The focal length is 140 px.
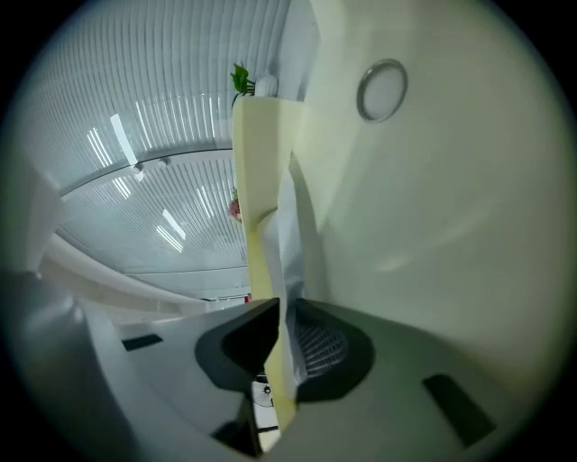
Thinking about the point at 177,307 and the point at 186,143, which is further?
the point at 177,307

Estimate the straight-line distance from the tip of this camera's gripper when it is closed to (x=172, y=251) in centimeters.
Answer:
101.7

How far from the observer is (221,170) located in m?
0.419

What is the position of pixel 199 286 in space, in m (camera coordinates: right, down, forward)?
(-1.291, 0.822, 1.682)

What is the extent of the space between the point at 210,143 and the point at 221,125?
0.064 m

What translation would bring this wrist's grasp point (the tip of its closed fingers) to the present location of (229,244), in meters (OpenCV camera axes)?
(-0.379, 0.041, 0.732)

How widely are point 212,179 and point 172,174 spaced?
0.466 feet

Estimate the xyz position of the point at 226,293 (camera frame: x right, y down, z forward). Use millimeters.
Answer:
(-1326, 1363, 2598)

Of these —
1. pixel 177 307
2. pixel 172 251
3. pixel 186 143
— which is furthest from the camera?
pixel 177 307

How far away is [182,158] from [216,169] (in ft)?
0.383

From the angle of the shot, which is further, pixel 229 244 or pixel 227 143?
pixel 229 244

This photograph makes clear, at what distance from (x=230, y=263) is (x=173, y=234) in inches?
23.72

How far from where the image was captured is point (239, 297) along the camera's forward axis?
3.435 metres

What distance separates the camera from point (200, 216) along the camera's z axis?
1.865 ft

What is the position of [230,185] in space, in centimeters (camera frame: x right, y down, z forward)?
(-22.3, -16.8, 48.0)

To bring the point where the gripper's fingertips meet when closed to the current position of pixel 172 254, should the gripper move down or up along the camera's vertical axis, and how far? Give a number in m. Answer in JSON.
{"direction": "down", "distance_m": 0.118}

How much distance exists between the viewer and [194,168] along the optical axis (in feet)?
1.233

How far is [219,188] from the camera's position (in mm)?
474

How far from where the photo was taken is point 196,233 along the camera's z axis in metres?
0.666

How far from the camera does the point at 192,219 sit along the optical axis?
571mm

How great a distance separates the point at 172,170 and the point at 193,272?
1182mm

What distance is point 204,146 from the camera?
1.099ft

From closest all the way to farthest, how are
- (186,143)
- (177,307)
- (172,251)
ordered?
1. (186,143)
2. (172,251)
3. (177,307)

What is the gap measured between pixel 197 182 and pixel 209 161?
0.100 m

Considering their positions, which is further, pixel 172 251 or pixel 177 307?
pixel 177 307

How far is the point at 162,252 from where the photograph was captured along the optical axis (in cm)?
73.1
